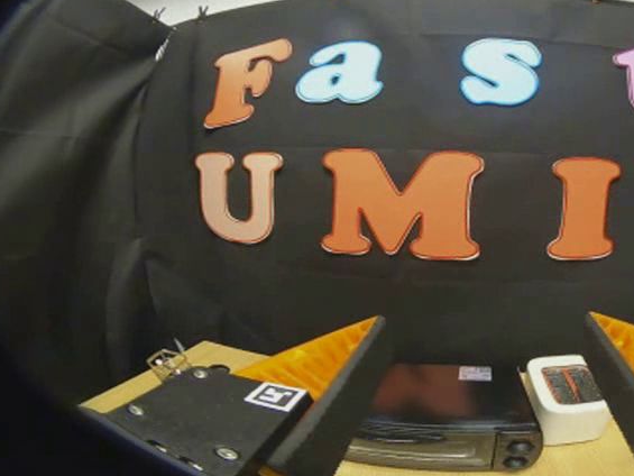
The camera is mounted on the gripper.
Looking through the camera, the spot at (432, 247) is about 735 millimeters away.
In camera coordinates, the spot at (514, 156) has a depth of 639 millimeters.
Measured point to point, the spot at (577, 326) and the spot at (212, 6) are 2043 millimeters apart.
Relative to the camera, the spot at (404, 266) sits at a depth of 768 millimeters.
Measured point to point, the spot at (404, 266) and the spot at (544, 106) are 497 millimeters apart.
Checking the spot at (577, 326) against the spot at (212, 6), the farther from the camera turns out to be the spot at (212, 6).
